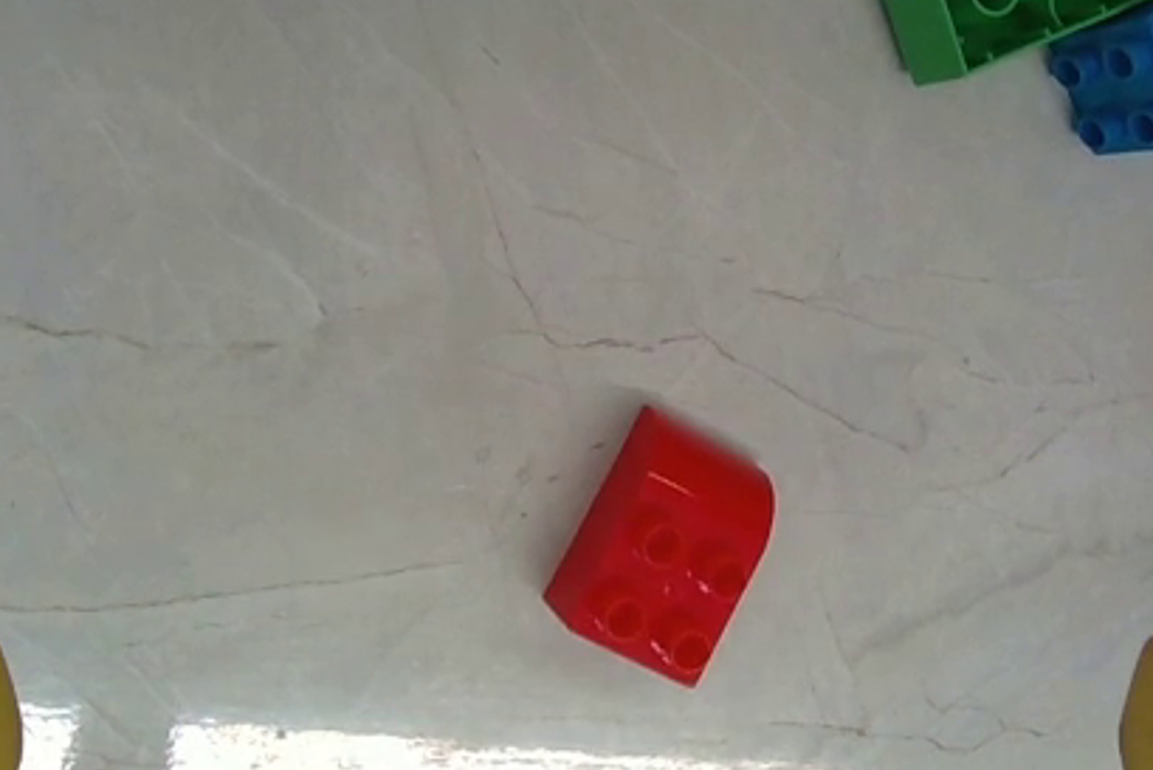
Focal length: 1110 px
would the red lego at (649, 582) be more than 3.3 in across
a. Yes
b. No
b
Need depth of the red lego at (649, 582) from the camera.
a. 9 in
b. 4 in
a
